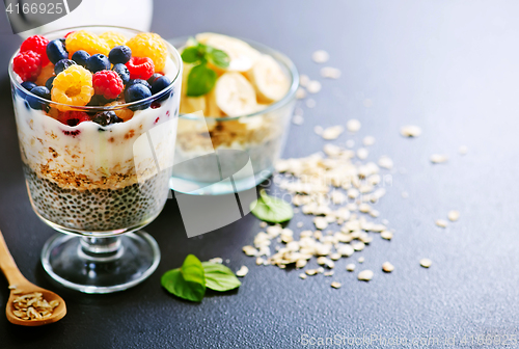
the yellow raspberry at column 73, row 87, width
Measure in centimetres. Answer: It's about 2 centimetres across.
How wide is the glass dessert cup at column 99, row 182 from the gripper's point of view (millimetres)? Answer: It's about 77 millimetres across.
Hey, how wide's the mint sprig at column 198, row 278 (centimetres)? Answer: Maybe 3 centimetres.
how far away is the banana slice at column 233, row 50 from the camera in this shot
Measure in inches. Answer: 24 inches, roughly.
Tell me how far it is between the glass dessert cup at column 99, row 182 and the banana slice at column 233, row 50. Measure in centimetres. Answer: About 18 centimetres, straight-line.
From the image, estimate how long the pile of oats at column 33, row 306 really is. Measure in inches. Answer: Roughly 1 inch.
